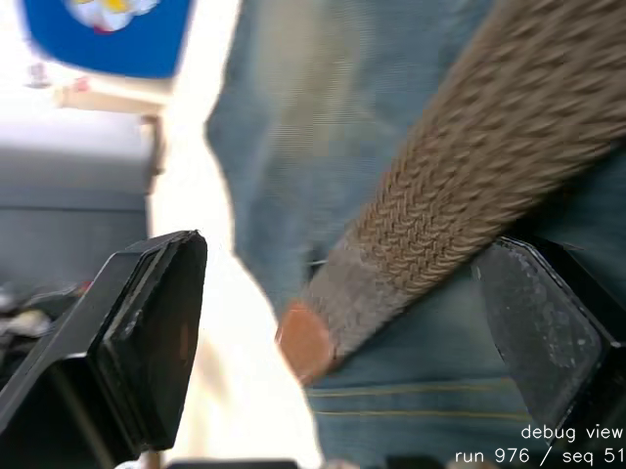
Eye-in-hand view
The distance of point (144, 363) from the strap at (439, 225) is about 7.0 centimeters.
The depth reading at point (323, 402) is 16.1 centimeters.
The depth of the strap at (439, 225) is 9.3 centimeters.
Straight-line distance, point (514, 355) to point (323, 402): 10.1 centimeters.
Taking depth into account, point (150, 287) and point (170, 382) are 1.8 centimeters apart.
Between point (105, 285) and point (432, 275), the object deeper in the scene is point (432, 275).
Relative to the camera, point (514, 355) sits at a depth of 7.9 centimeters.
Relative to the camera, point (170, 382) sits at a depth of 6.8 centimeters.
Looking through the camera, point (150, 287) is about 6.6 centimeters away.
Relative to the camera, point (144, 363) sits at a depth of 6.0 centimeters.
